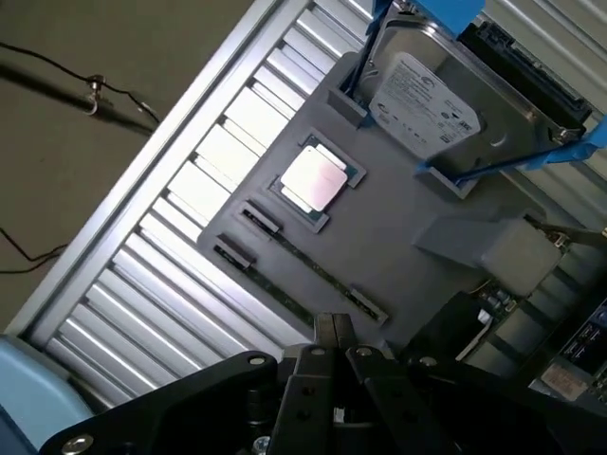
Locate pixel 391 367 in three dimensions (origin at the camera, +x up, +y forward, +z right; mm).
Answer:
(-38, 105, 25)

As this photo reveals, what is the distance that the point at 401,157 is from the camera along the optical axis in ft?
1.001

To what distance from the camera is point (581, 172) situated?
12.26 inches

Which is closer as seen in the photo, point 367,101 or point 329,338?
point 329,338

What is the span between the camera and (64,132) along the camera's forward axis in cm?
114.2

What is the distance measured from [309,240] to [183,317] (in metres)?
0.130

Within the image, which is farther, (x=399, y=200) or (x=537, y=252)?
(x=399, y=200)

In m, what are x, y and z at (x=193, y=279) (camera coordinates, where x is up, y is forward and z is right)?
(-0.041, 0.324, -0.095)

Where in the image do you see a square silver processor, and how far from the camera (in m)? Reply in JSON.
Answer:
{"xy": [317, 179], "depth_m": 0.295}

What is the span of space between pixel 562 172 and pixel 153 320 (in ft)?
1.229

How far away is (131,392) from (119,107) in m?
0.409

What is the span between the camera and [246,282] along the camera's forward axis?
1.047 feet

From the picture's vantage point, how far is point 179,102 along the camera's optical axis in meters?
0.312

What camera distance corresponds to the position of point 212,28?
3.662 ft

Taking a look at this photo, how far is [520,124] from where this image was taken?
170 mm

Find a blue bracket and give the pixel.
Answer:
(450, 11)

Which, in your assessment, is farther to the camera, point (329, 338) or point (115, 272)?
point (115, 272)

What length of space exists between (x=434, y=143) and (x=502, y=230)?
9.5 centimetres

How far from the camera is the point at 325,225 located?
311mm
